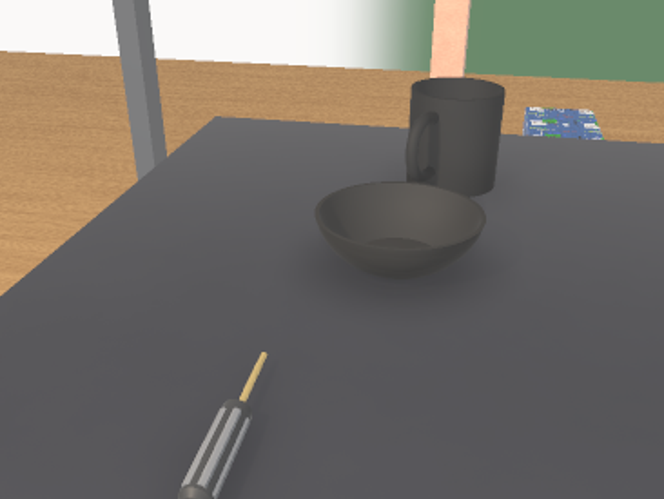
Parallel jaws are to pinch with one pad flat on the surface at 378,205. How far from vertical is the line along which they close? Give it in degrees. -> 59
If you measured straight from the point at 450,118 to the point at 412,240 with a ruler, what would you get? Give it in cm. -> 11.7
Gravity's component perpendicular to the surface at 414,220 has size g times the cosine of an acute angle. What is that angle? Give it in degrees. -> 47
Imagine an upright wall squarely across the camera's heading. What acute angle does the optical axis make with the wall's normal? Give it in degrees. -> 26
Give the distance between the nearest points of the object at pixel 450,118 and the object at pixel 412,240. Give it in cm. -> 3.8
